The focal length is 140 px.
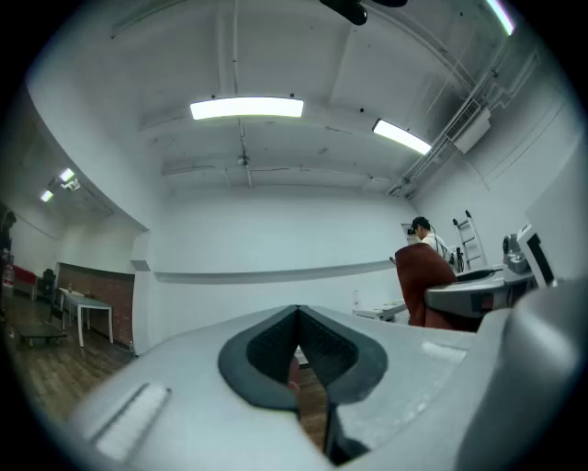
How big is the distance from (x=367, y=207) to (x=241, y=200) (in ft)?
7.779

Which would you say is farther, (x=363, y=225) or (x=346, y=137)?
(x=363, y=225)

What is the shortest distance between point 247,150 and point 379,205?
2.758 metres

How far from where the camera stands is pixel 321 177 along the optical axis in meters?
2.416

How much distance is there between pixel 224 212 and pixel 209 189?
2.116 ft

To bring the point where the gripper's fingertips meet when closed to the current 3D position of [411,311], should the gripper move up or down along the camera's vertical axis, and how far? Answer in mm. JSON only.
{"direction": "down", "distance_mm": 57}

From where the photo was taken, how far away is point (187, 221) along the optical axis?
1.897 m

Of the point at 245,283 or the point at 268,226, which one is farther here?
the point at 268,226

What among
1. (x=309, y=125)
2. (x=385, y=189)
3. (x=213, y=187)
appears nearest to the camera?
(x=309, y=125)

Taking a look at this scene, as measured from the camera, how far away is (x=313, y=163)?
220.8cm

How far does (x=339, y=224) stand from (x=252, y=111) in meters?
1.992

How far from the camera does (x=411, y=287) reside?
153mm

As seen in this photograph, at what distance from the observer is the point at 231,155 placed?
6.394 ft

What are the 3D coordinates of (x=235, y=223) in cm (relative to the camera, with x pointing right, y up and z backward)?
(-91.8, 19.3, -201.4)

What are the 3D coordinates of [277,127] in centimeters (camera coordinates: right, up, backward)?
(-25.8, 156.3, -169.4)

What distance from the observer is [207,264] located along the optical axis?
5.569ft

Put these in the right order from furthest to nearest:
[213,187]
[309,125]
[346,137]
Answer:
1. [213,187]
2. [346,137]
3. [309,125]

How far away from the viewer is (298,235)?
2.080 m

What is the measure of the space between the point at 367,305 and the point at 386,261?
2.863 feet

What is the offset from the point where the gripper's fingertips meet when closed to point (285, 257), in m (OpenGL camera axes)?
(-0.155, -0.247, -1.807)

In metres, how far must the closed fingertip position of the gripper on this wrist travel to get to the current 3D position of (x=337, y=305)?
2.117

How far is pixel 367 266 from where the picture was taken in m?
2.198

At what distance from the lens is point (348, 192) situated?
2.654 m

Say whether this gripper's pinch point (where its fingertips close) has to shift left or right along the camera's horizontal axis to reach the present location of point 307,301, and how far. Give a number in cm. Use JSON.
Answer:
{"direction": "right", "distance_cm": 15.5}

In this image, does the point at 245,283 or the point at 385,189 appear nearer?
the point at 245,283

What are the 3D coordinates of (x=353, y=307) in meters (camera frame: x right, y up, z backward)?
(0.878, -1.104, -1.895)

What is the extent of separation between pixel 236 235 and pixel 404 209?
364.1 cm
